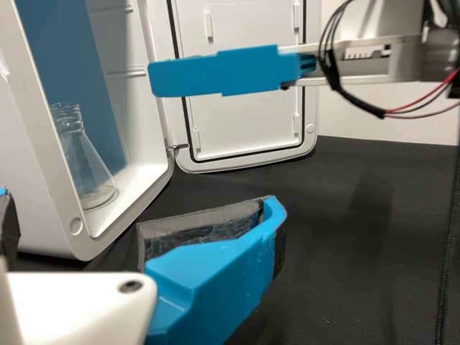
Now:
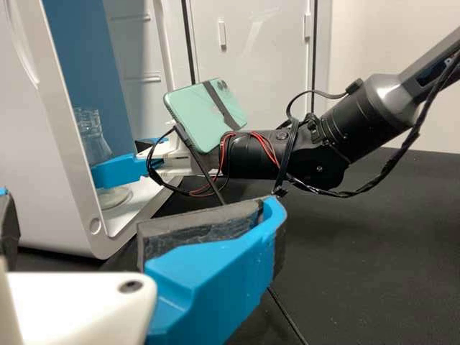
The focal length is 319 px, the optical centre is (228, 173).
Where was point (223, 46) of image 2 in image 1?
[210, 38]
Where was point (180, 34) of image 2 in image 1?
[165, 25]
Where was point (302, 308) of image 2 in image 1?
[293, 307]
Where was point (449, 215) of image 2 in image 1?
[444, 208]
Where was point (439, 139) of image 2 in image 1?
[433, 132]
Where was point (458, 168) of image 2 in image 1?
[452, 160]
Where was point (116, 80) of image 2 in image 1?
[99, 74]
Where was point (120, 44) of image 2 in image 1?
[102, 37]
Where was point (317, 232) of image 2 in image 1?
[309, 228]
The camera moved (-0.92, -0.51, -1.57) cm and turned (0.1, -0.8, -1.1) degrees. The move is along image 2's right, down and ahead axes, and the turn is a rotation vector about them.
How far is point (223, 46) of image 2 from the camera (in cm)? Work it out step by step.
In image 1: (210, 38)
Lens distortion: small
Corrected for the turn = (210, 38) rotated by (-0.1, 0.8, 1.1) degrees = (217, 38)
Shift in y = 38 − 46 = -8 px, too small to triangulate
Estimated depth ≈ 51.8 cm
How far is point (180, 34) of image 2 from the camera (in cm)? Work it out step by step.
In image 1: (165, 25)
Lens distortion: small
Corrected for the turn = (165, 25) rotated by (-0.1, 0.8, 1.1) degrees = (172, 25)
Shift in y = 25 − 34 = -9 px, too small to triangulate
Estimated depth ≈ 50.0 cm
